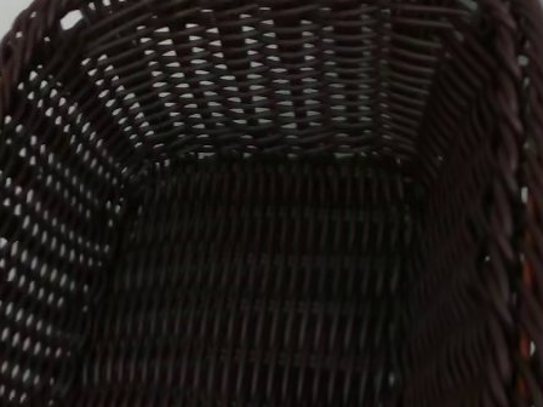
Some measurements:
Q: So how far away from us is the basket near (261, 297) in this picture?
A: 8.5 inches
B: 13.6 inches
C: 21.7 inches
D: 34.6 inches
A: B
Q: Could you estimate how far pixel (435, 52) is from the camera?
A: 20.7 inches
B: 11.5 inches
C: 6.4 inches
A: B
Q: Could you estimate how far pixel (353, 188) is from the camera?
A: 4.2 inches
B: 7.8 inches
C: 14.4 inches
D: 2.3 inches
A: C
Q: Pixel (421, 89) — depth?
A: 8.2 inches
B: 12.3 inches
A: B
